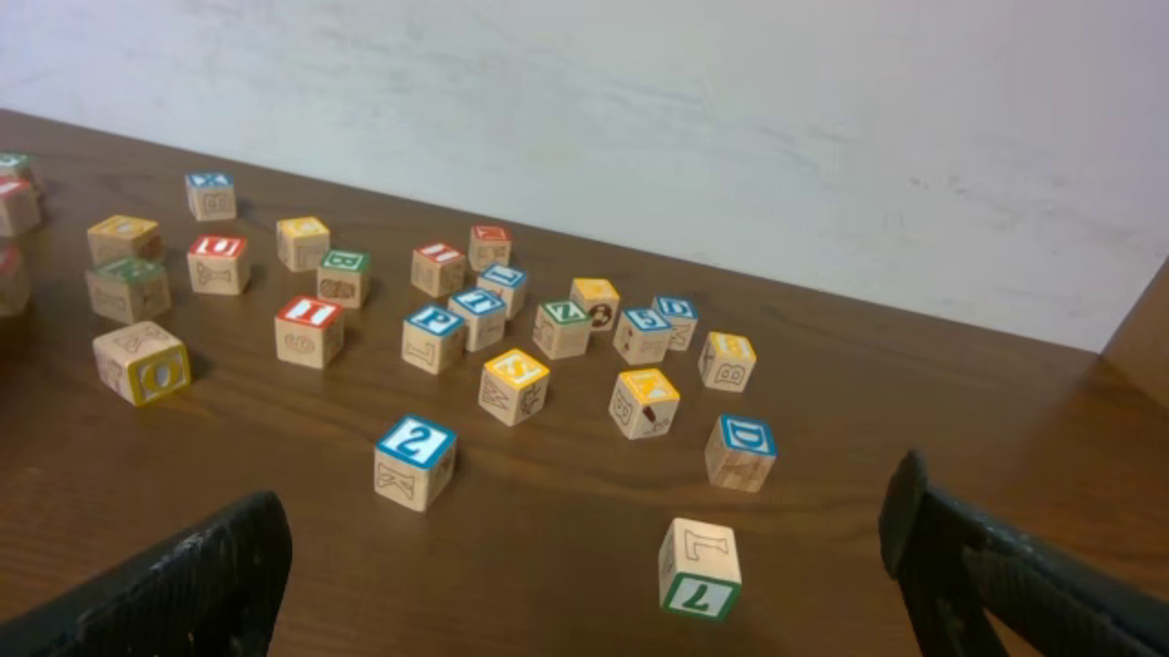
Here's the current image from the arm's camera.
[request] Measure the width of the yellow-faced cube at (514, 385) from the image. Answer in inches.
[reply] 1.7 in
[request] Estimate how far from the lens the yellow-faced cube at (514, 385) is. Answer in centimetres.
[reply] 34.3 cm
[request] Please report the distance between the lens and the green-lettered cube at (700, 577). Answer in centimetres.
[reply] 26.1 cm
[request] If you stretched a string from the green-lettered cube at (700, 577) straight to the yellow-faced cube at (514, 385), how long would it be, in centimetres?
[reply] 14.5 cm
